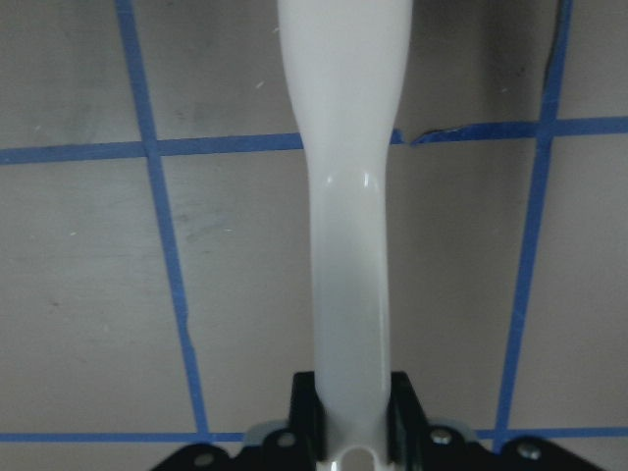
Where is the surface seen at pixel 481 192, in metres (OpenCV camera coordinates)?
(0.103, -0.027, 0.283)

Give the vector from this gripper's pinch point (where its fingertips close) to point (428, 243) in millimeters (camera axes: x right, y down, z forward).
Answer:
(61, -53, 137)

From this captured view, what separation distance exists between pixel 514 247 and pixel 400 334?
3.84 inches

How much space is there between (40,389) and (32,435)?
0.054m

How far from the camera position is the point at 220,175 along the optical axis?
0.939ft

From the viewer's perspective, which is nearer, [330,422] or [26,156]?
[330,422]

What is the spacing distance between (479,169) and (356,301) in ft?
0.578

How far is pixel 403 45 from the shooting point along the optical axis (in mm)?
140

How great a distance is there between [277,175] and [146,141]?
82mm

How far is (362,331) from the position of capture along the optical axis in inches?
5.39

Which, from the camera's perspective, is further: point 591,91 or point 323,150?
point 591,91

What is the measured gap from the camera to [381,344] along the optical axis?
0.138 meters

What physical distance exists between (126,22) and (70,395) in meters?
0.286

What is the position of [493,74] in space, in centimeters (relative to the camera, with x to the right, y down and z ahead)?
(10.0, -9.2, 25.6)

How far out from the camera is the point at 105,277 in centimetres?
31.9

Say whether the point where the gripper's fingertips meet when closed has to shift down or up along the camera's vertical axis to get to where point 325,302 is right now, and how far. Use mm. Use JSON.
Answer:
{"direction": "up", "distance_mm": 38}

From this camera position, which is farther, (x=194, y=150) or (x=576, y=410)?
(x=576, y=410)

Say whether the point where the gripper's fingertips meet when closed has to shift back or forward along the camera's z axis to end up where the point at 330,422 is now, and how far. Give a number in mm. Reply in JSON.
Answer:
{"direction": "back", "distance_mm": 23}

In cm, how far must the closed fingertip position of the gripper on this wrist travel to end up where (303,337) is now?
17.3

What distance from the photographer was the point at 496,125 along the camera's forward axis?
0.266 m

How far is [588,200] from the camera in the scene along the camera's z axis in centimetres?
28.1

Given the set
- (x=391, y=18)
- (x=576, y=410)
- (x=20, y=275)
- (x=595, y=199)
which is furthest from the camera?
(x=576, y=410)

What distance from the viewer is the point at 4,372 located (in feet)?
1.174

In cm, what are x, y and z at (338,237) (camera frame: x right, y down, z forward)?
(0.7, 0.0, 13.6)

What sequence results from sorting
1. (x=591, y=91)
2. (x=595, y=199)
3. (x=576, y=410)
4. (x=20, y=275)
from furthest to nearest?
(x=576, y=410) > (x=20, y=275) > (x=595, y=199) > (x=591, y=91)

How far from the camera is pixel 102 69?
0.866ft

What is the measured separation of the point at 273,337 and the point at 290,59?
23.2cm
